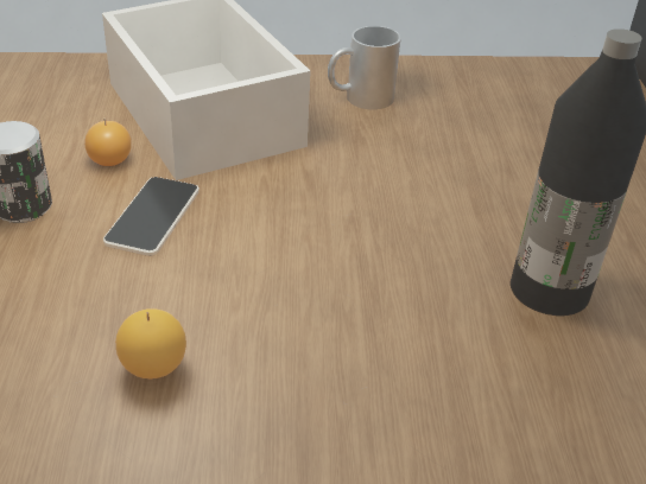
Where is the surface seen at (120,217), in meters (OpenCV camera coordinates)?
(-0.255, -0.031, 1.042)

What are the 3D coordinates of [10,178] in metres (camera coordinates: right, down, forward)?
(-0.378, -0.077, 0.989)

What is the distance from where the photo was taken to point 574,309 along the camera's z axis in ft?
3.124

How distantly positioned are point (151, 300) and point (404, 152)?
17.67 inches

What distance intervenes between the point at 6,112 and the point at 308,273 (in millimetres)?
581

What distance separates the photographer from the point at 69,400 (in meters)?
0.820

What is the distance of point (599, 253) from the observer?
90.8 centimetres

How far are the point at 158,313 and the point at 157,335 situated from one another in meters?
0.028

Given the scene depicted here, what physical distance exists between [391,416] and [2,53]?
0.968m

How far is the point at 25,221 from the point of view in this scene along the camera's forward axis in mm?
1032

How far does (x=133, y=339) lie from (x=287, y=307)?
7.79 inches

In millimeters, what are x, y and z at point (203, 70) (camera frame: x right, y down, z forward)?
(-195, -281, 1365)

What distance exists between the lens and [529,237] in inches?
36.43

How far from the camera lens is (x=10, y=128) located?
1005 mm

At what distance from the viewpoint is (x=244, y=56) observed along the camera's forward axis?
1290 mm

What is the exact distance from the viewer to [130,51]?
1.161 meters

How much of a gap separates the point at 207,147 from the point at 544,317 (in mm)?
480

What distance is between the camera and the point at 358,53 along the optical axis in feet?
4.088
